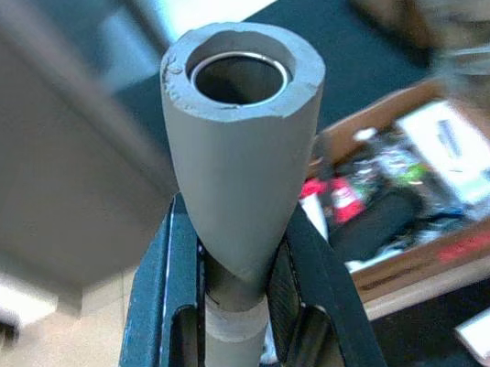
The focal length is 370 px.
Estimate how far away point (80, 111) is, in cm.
69.4
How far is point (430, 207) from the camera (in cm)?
72.8
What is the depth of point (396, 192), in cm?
76.1
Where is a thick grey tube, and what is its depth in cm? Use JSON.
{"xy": [240, 155], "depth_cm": 5.9}
